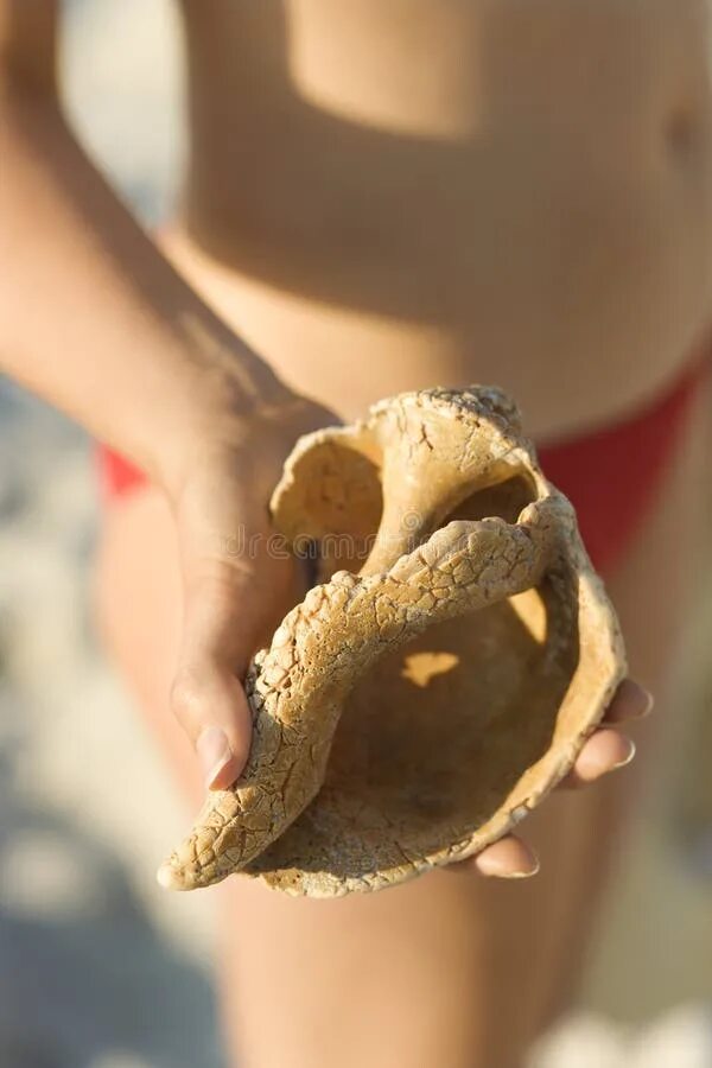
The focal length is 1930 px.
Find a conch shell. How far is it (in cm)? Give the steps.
Position in the image: (412, 658)
Endpoints: (316, 896), (512, 405)
Span in the image = √((512 − 316)² + (896 − 405)²) = 529 px
Actual span ≈ 14.5 cm
Distance = focal length × actual span / span in the image = 1930 × 14.5 / 529 = 52.9 cm
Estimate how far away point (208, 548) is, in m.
0.511
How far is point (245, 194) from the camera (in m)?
0.640
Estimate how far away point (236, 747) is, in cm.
48.2
